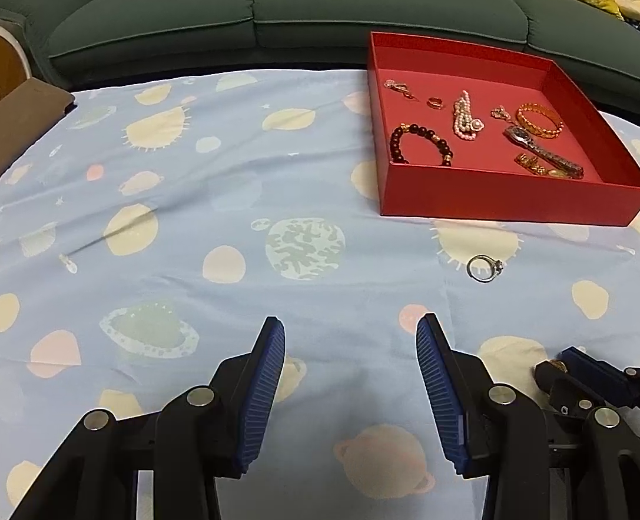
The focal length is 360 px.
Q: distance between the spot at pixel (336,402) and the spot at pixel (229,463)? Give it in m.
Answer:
They're about 0.123 metres apart.
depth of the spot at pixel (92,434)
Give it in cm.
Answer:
6.5 centimetres, roughly.
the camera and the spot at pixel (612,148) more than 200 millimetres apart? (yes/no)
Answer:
yes
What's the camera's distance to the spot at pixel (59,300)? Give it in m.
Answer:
Maybe 0.215 metres.
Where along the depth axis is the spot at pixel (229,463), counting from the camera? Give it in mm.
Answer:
67 millimetres from the camera.
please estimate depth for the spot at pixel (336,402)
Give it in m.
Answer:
Estimated at 0.183 metres.
